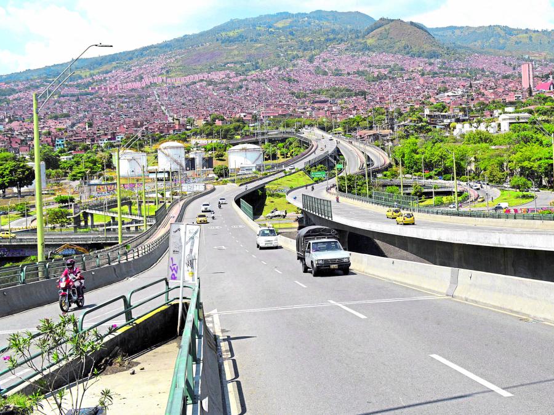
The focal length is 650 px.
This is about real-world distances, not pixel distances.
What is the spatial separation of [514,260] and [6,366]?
26.6m

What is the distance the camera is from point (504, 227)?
47147 millimetres

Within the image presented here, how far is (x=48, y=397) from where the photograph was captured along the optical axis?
929cm

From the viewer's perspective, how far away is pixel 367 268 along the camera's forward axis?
28.6 meters

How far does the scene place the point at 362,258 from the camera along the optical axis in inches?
1153

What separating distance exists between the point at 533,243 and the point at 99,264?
20033 millimetres

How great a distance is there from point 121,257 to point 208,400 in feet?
97.5

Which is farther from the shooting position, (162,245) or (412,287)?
(162,245)

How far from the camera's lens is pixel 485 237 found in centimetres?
3319

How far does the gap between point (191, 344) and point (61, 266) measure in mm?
19272

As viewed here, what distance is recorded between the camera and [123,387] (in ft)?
32.4

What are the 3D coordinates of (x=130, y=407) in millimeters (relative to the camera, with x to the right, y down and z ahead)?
(-1955, 2688, 8787)

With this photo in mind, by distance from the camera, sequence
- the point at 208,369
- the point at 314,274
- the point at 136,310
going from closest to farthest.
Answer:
the point at 208,369
the point at 136,310
the point at 314,274

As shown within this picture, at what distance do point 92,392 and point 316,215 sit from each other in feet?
197

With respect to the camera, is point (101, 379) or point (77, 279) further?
point (77, 279)

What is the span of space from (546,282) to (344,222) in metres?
42.0

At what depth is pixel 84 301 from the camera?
70.4ft

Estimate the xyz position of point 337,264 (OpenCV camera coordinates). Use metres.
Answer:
(2.54, 2.42, 27.38)

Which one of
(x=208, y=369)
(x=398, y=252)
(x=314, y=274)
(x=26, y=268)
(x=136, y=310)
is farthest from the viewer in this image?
(x=398, y=252)

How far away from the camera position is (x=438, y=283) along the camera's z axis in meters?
20.8

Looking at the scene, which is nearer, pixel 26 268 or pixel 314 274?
pixel 26 268

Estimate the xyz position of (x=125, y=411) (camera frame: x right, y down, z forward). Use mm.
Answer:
(-1989, 2683, 8616)

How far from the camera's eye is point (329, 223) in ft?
212
